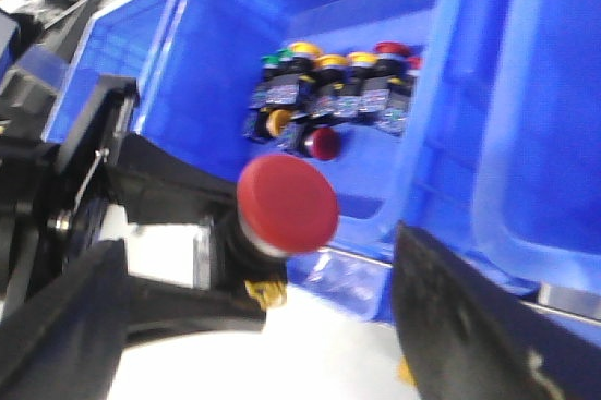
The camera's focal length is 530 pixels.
Input: I'd like to know the width of the red button at [287, 201].
Output: Approx. 35 millimeters.
Input: Checking: how far is the blue crate at [537, 211] from my camera right now?
Output: Approx. 252 millimeters.
Input: How far does the camera sit from the red button at [287, 201]?
Output: Approx. 175 millimeters.
Input: Distance from the blue crate at [537, 211] to the red button at [287, 201]?
Output: Approx. 144 millimeters.
